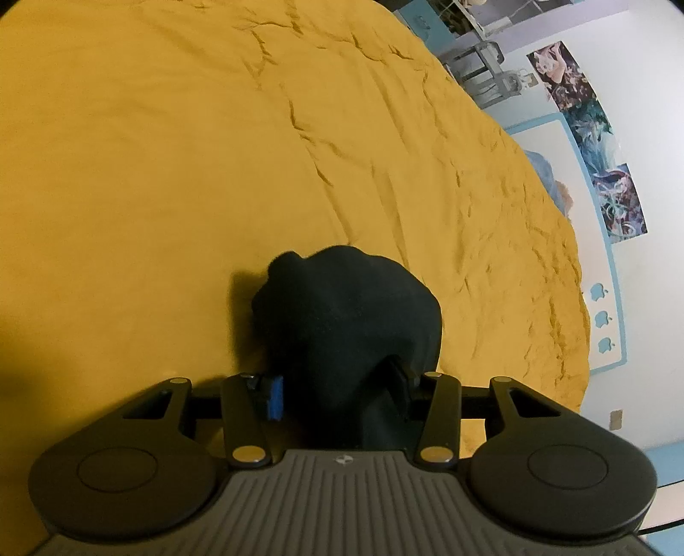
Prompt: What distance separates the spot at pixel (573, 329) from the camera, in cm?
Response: roughly 120.6 cm

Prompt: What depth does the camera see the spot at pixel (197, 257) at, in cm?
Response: roughly 14.7 cm

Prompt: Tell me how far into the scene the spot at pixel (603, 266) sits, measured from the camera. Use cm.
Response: roughly 146.3 cm

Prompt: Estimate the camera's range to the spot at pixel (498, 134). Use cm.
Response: roughly 81.5 cm

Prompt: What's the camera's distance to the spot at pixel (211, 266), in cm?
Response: roughly 15.2 cm

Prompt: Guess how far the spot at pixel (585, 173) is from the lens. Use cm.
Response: roughly 143.1 cm

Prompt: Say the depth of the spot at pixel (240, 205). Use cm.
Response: roughly 16.9 cm

